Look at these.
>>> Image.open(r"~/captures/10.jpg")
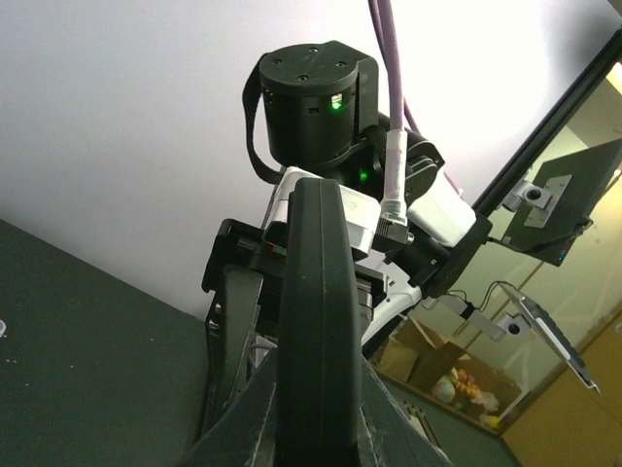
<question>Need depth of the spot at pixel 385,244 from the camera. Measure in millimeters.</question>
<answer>166</answer>
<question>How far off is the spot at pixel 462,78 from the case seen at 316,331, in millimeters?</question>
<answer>755</answer>
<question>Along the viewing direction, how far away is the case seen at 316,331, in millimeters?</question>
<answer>64</answer>
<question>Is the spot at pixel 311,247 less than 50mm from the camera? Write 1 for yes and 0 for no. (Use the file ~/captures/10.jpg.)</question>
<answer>0</answer>
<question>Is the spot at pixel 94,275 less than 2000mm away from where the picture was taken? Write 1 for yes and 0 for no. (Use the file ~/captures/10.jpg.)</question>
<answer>1</answer>
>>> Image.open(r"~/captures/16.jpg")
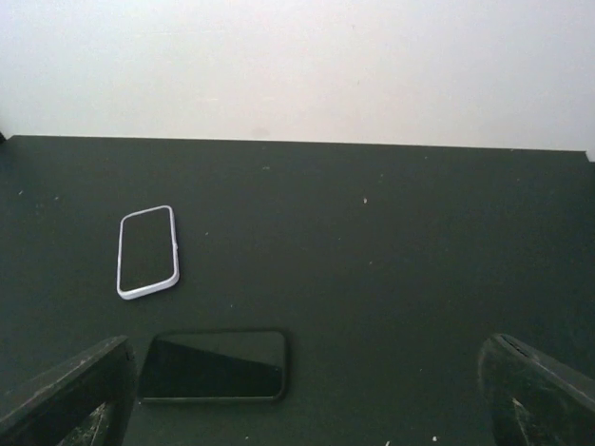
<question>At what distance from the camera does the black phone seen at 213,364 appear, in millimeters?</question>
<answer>382</answer>
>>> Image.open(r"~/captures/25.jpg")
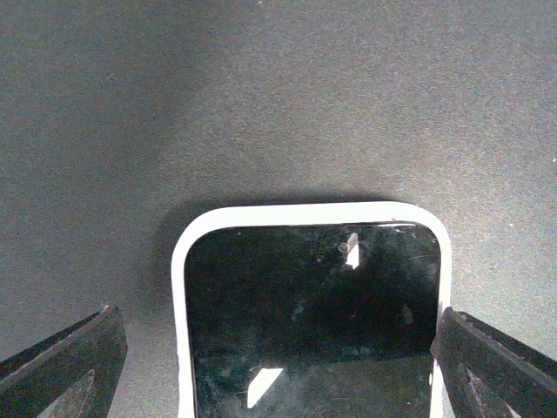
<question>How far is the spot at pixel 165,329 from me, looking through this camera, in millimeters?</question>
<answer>104</answer>
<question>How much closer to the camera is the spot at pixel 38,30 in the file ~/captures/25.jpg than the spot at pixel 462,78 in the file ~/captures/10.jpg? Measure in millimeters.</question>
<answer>609</answer>
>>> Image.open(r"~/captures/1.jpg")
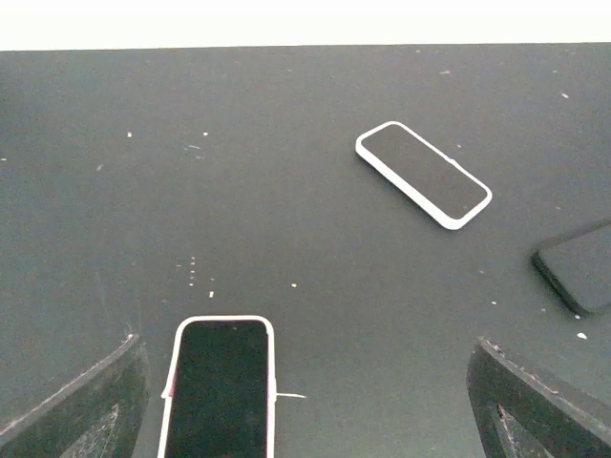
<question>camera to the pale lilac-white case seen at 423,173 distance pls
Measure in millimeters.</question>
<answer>421</answer>
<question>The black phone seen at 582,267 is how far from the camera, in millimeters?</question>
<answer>364</answer>
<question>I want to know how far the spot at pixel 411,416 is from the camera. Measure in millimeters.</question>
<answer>284</answer>
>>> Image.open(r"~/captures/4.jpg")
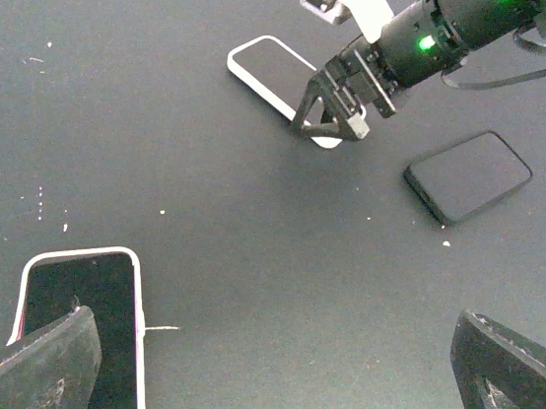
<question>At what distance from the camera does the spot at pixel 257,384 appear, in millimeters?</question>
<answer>270</answer>
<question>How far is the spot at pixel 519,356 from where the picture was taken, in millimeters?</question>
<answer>70</answer>
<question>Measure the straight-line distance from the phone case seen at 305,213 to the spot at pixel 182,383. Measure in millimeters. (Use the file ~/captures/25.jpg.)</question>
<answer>59</answer>
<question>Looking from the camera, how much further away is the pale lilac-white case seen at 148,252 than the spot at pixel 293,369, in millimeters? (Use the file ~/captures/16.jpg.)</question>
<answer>137</answer>
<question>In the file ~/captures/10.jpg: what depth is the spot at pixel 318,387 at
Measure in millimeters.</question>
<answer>61</answer>
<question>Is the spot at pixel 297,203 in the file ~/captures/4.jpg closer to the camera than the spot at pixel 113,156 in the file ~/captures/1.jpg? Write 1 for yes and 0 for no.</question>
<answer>1</answer>
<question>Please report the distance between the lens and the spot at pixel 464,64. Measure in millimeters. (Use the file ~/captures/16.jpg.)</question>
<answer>511</answer>
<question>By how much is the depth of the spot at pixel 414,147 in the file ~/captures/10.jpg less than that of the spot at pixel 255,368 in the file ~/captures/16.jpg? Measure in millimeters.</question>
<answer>86</answer>
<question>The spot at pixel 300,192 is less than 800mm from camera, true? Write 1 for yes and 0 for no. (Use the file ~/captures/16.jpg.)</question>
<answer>1</answer>
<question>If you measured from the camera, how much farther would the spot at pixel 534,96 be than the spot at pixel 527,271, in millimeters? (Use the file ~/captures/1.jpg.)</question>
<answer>168</answer>
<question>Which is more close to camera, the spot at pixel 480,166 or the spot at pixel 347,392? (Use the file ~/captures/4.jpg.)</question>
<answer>spot at pixel 347,392</answer>
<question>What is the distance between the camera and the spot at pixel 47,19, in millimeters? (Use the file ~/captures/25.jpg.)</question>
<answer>87</answer>
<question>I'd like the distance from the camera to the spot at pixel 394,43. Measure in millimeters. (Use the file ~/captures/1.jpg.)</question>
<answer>585</answer>
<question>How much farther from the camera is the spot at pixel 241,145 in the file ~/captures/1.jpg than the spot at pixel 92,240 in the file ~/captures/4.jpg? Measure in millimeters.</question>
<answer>139</answer>
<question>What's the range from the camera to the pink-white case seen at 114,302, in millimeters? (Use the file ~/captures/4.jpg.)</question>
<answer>265</answer>
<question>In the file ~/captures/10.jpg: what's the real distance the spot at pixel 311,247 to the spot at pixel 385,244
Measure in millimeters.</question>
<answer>95</answer>
